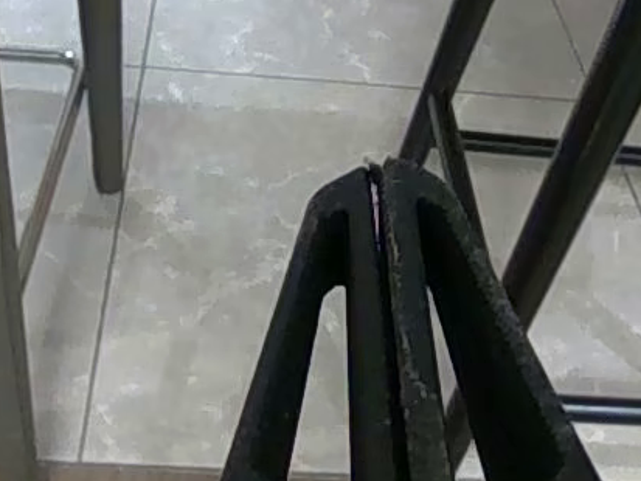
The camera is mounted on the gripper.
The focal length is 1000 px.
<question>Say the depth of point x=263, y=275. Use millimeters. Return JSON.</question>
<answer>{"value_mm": 1057}</answer>
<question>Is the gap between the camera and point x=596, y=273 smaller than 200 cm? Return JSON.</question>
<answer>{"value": true}</answer>
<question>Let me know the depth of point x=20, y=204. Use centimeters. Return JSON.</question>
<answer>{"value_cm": 108.2}</answer>
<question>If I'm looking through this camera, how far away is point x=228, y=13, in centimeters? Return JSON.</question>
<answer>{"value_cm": 143.0}</answer>
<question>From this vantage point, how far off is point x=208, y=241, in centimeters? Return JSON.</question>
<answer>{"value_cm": 107.8}</answer>
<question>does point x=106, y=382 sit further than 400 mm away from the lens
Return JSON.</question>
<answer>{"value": true}</answer>
